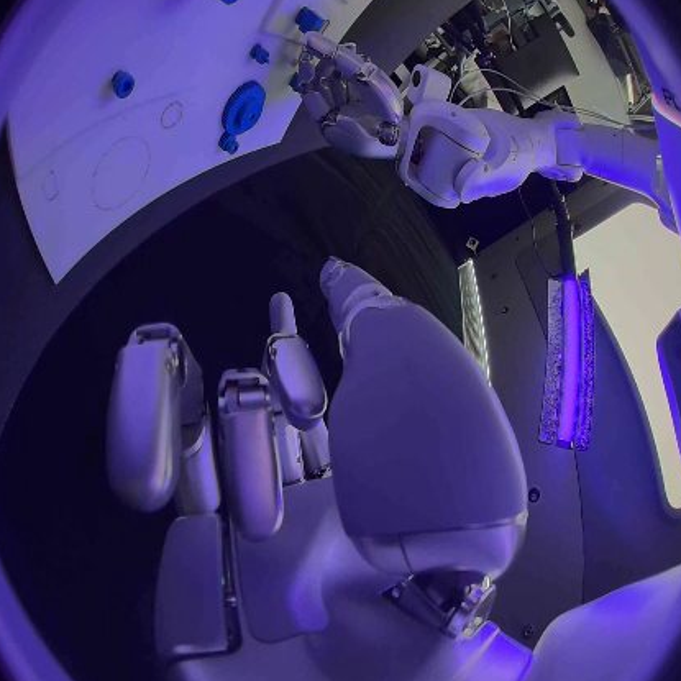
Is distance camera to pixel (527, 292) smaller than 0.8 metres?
No.

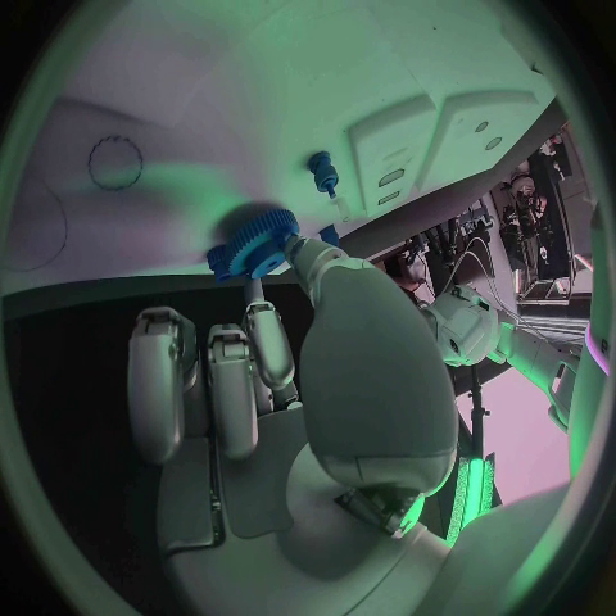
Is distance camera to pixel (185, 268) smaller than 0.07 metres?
No.

